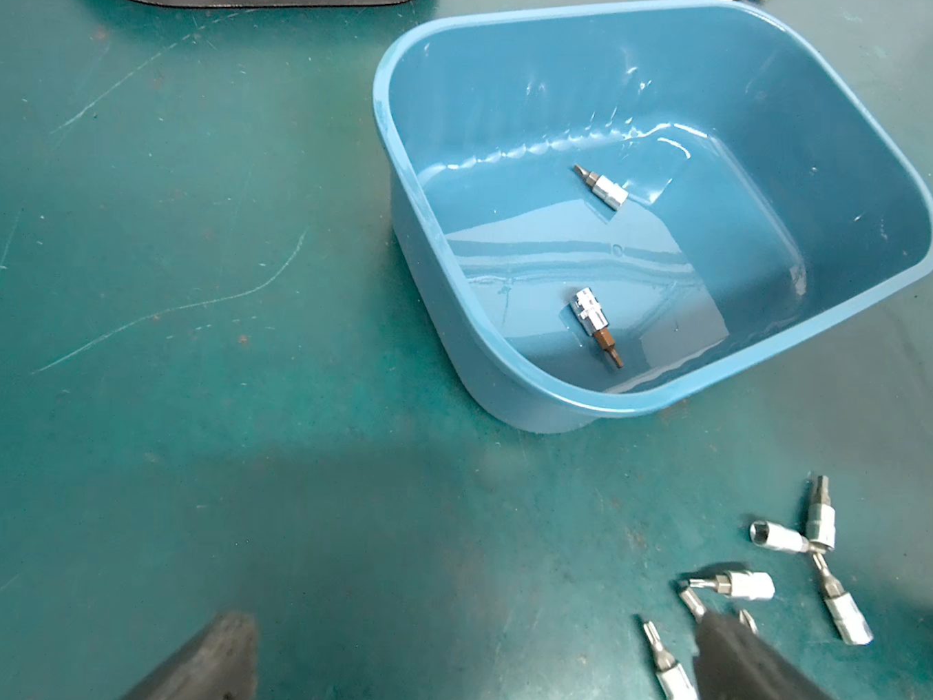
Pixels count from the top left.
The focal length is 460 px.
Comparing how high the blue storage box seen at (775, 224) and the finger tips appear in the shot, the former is higher.
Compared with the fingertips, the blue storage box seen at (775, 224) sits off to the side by 17.4 centimeters to the right.
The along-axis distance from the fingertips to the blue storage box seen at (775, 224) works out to 21.7 centimeters.
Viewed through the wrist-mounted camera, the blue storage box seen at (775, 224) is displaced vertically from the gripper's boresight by 4.3 centimeters up.
